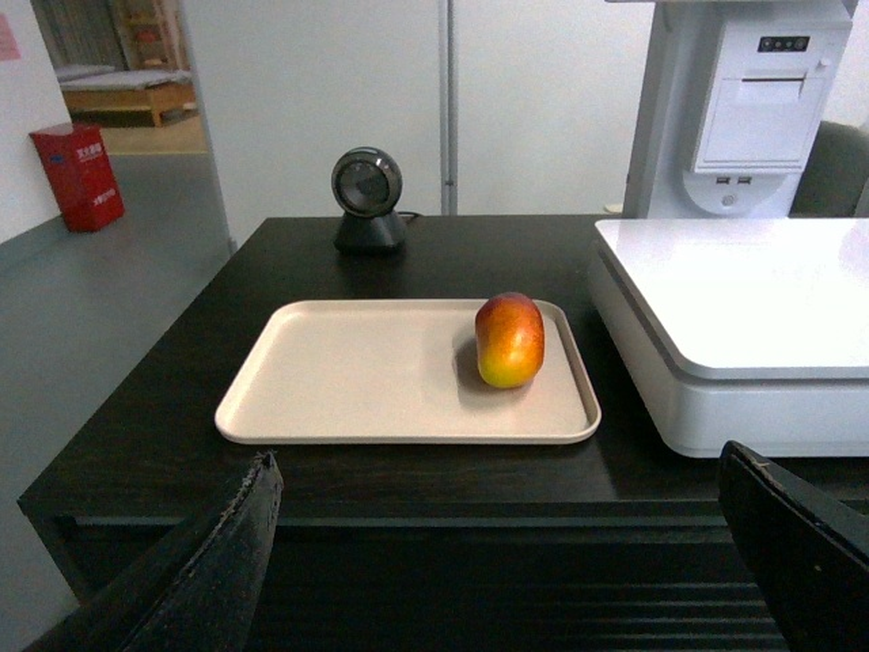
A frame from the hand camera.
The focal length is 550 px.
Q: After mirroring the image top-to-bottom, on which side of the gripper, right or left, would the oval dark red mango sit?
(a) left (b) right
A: (b) right
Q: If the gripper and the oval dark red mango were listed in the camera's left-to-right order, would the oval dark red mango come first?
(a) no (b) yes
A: (a) no
